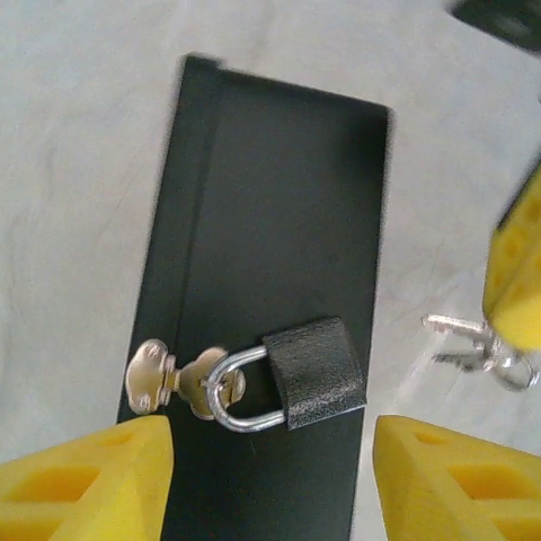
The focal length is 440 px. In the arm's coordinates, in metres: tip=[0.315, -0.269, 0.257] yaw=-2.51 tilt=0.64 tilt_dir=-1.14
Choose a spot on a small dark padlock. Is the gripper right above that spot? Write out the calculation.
Small dark padlock: pixel (312, 373)
Spot straight below the gripper: (248, 405)
Error right in the image ~ 0.021 m
Error up in the image ~ 0.010 m
Image right, in the arm's axes = (cos(yaw), sin(yaw)) = (cos(-2.51), sin(-2.51)) = (-0.807, -0.590)
Image up, in the arm's axes = (-sin(yaw), cos(yaw)) = (0.590, -0.807)
Move = error right * image right + error up * image up = 0.021 * (-0.807, -0.590) + 0.010 * (0.590, -0.807) = (-0.011, -0.020) m
New position = tip + move = (0.315, -0.269) + (-0.011, -0.020) = (0.304, -0.289) m
Length of the move = sqrt((-0.011)**2 + (-0.020)**2) = 0.023 m
Lined up (within 0.02 m)? 0.023 >= 0.02, so no
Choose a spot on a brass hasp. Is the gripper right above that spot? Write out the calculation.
Brass hasp: pixel (177, 380)
Spot straight below the gripper: (248, 405)
Error right in the image ~ -0.022 m
Error up in the image ~ 0.009 m
Image right, in the arm's axes = (cos(yaw), sin(yaw)) = (cos(-2.51), sin(-2.51)) = (-0.807, -0.590)
Image up, in the arm's axes = (-sin(yaw), cos(yaw)) = (0.590, -0.807)
Move = error right * image right + error up * image up = -0.022 * (-0.807, -0.590) + 0.009 * (0.590, -0.807) = (0.023, 0.006) m
New position = tip + move = (0.315, -0.269) + (0.023, 0.006) = (0.338, -0.263) m
Length of the move = sqrt(0.023**2 + 0.006**2) = 0.024 m
Lined up (within 0.02 m)? 0.024 >= 0.02, so no
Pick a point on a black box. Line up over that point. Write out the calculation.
Black box: pixel (276, 203)
Spot straight below the gripper: (248, 405)
Error right in the image ~ 0.011 m
Error up in the image ~ 0.071 m
Image right, in the arm's axes = (cos(yaw), sin(yaw)) = (cos(-2.51), sin(-2.51)) = (-0.807, -0.590)
Image up, in the arm's axes = (-sin(yaw), cos(yaw)) = (0.590, -0.807)
Move = error right * image right + error up * image up = 0.011 * (-0.807, -0.590) + 0.071 * (0.590, -0.807) = (0.033, -0.064) m
New position = tip + move = (0.315, -0.269) + (0.033, -0.064) = (0.348, -0.333) m
Length of the move = sqrt(0.033**2 + (-0.064)**2) = 0.072 m
Lined up before the move (within 0.02 m)? 0.072 >= 0.02, so no
